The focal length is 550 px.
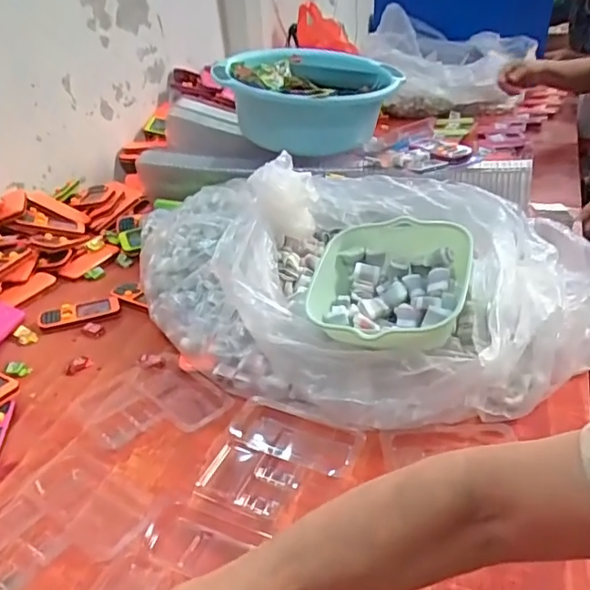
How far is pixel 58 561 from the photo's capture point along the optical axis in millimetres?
439

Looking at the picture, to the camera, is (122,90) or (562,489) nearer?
(562,489)

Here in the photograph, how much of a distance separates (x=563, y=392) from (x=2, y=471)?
0.566 metres

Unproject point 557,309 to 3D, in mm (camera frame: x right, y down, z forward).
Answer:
(252, 14, 532)

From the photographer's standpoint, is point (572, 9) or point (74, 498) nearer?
point (74, 498)

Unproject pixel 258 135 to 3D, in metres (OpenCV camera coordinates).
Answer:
(-0.063, -0.273, 0.947)

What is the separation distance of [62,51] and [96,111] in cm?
12.5

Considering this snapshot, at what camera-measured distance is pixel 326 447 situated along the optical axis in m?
0.532

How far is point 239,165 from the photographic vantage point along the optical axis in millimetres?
924

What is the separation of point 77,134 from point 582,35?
7.519 feet

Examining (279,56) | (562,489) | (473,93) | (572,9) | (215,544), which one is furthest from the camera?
(572,9)

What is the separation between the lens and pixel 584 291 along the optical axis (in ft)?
1.998

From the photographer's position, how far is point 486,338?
1.848ft

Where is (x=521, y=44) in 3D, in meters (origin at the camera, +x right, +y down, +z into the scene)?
(0.789, -0.875, 1.930)

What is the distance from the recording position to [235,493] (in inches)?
18.77

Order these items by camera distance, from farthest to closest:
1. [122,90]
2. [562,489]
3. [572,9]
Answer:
[572,9], [122,90], [562,489]

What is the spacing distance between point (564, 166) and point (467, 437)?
3.270 feet

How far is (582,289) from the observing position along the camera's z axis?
0.612 metres

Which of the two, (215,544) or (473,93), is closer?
(215,544)

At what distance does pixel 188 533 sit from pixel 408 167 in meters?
0.583

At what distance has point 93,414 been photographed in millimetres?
580

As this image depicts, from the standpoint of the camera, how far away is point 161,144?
1.226 m

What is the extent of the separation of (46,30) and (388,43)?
1.491 m
